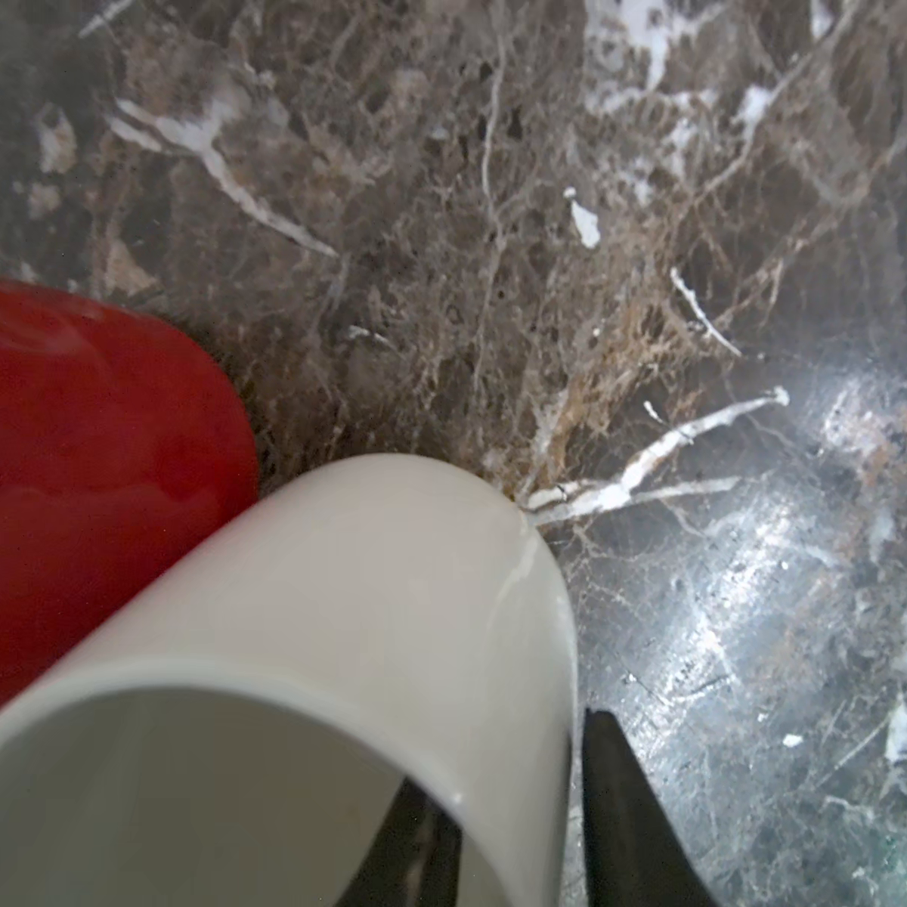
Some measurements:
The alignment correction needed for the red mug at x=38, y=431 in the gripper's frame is 8 centimeters to the left and 5 centimeters up.
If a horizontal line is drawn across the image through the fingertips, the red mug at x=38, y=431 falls above it.
